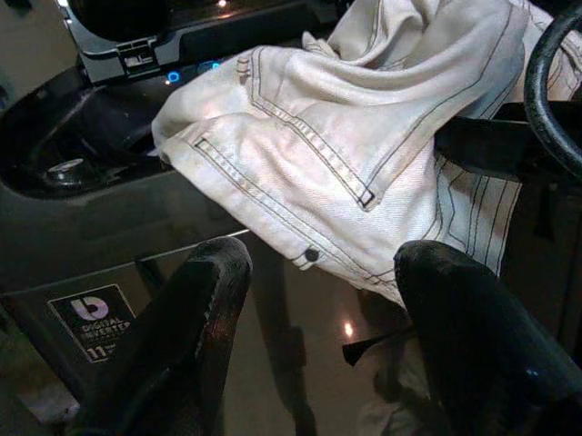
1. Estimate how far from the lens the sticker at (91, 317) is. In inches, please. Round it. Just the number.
10
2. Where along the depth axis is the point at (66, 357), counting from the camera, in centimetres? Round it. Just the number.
27
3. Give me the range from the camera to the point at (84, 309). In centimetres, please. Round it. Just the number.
25
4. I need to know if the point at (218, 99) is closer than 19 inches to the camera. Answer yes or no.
Yes.
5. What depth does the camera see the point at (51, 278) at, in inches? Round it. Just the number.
9
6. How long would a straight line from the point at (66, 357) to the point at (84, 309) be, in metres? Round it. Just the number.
0.05
